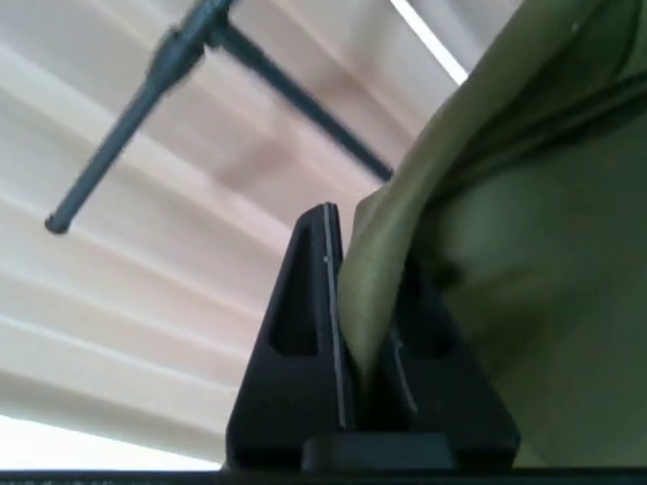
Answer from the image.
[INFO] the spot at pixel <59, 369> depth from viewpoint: 42 in
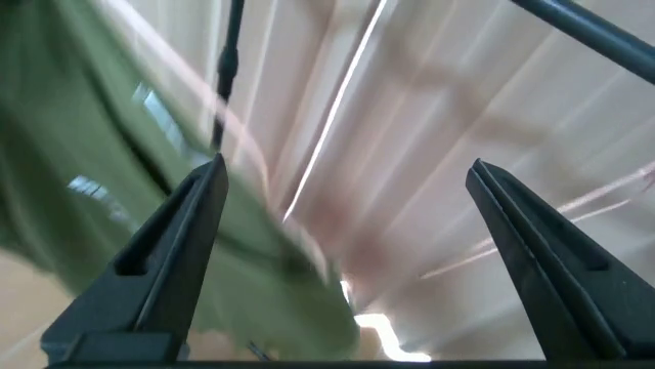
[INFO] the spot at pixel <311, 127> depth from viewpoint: 32 in
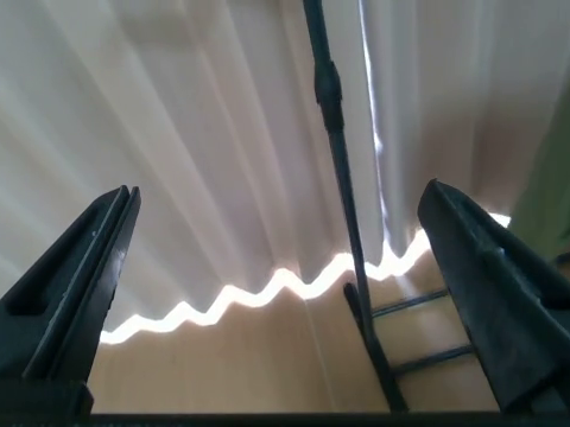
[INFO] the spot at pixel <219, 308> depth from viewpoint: 50 in
